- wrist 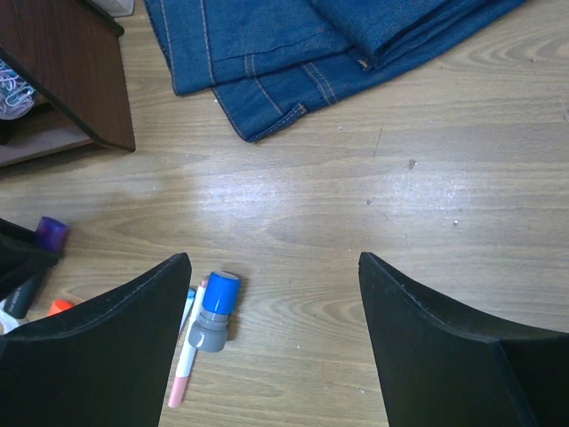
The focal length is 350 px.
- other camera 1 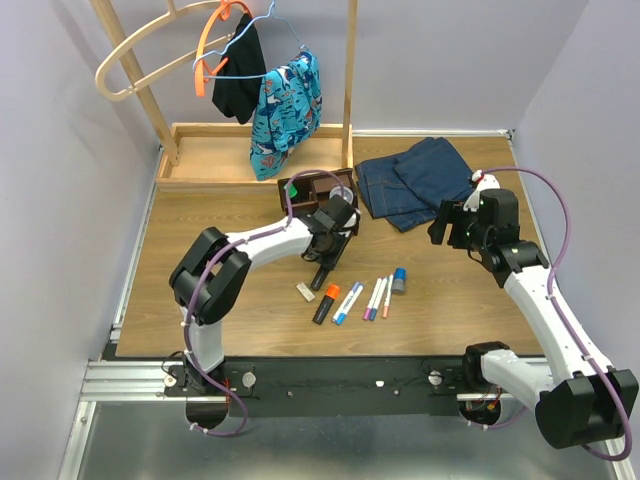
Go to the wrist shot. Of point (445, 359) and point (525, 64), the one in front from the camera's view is point (445, 359).
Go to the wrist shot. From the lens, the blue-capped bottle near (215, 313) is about 29cm away.
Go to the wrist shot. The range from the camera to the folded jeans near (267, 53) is 30cm.
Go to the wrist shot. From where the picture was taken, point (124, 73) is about 35cm away.
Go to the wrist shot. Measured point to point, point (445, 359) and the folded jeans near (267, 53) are 29cm apart.
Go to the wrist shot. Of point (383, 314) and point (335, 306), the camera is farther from point (335, 306).
